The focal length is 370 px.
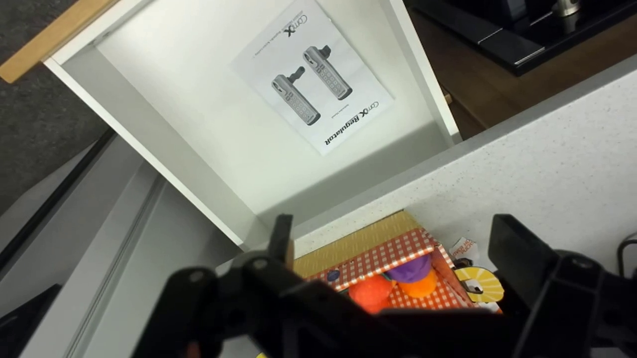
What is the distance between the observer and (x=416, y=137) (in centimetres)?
62.1

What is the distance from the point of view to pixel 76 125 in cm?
130.8

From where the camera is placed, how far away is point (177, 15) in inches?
19.52

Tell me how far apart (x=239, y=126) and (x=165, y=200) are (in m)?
0.213

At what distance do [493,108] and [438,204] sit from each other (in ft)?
0.530

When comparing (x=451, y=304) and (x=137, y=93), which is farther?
(x=137, y=93)

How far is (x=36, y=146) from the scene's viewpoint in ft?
4.402

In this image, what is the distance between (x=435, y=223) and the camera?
52.4cm

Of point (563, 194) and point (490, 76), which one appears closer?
point (563, 194)

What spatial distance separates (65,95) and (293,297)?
147.7 centimetres

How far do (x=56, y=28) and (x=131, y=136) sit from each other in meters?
0.143

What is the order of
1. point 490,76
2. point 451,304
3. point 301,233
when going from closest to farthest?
point 451,304
point 301,233
point 490,76

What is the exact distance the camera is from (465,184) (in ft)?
1.608

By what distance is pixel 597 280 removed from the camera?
0.347 ft

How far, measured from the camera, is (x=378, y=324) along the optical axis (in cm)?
8.1

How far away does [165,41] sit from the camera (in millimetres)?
512

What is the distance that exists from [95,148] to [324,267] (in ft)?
2.795

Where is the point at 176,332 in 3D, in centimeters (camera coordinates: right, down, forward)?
(-3.4, 3.6, 8.7)

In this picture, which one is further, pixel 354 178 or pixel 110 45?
pixel 354 178

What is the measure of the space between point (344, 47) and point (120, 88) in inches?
12.68

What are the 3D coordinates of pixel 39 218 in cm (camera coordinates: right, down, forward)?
(-59.6, 8.3, 77.8)

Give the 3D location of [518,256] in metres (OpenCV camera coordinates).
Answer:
(0.074, 0.029, 0.135)

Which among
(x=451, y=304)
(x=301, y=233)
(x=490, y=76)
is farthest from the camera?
(x=490, y=76)
